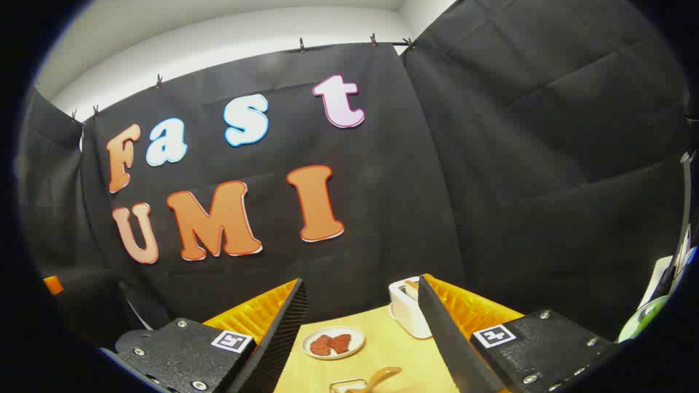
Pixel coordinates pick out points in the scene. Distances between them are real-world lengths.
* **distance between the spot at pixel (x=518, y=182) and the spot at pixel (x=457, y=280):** 555 mm.
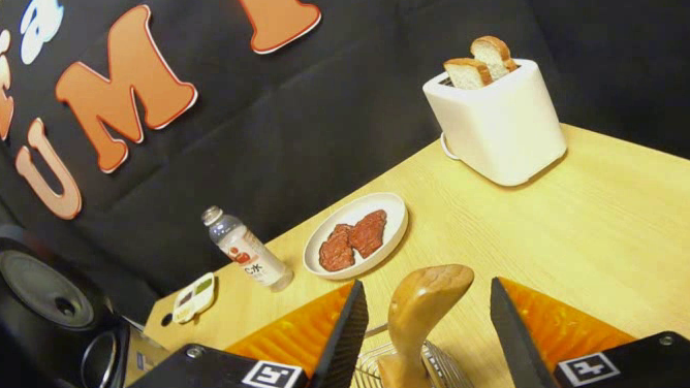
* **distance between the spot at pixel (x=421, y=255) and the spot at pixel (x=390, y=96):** 430 mm.
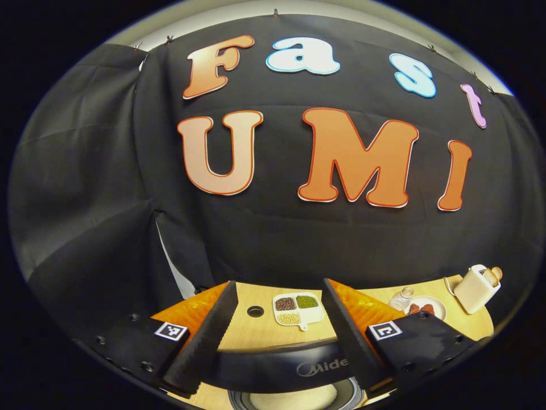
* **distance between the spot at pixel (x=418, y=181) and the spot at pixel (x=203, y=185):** 664 mm.
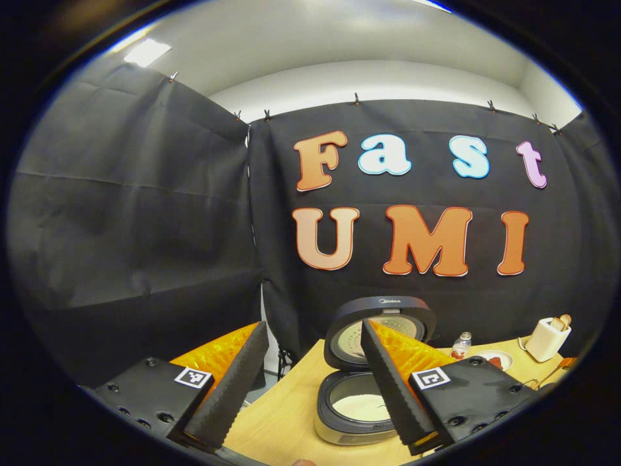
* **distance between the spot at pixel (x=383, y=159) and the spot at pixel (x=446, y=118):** 412 mm.
